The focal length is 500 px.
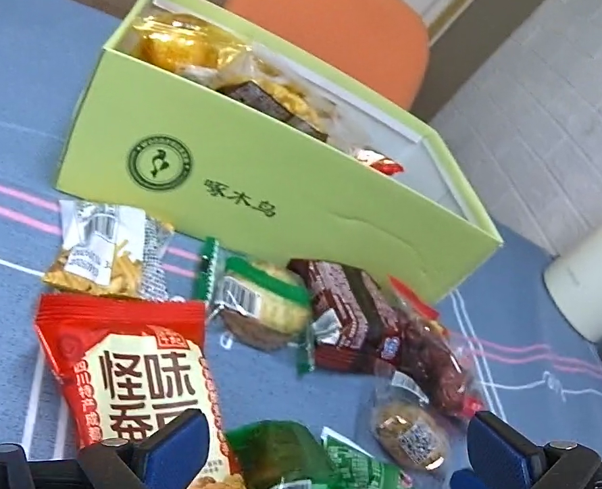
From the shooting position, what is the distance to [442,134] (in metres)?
1.187

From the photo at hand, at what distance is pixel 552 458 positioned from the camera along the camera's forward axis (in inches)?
3.54

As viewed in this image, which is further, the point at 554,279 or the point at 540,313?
the point at 554,279

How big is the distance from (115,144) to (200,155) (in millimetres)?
46

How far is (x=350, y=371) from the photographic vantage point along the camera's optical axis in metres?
0.292

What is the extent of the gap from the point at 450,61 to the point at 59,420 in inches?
47.05

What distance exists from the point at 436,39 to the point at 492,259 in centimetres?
76.2

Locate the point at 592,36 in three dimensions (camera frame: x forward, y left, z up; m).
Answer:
(0.857, -0.585, 0.451)

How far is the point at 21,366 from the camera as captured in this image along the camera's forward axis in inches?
7.16

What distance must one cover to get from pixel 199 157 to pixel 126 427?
5.87 inches

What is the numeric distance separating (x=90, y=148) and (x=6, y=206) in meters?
0.054

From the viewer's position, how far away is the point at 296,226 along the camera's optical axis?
0.987ft

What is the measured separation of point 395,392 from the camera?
0.876 ft

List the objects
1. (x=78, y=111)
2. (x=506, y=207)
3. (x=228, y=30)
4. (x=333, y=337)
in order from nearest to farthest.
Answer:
(x=78, y=111)
(x=333, y=337)
(x=228, y=30)
(x=506, y=207)

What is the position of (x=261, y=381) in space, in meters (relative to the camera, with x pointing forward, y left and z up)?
(0.252, 0.021, -0.070)

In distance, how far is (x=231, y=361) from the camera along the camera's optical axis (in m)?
0.249

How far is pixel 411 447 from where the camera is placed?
249mm

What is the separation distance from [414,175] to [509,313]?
0.605ft

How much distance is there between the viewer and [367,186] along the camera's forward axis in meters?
0.287

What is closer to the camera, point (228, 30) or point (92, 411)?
point (92, 411)

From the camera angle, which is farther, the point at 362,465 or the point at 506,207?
the point at 506,207

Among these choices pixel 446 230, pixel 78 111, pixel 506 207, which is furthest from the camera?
pixel 506 207

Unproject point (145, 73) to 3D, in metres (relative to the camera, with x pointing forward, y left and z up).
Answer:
(0.225, 0.075, 0.083)
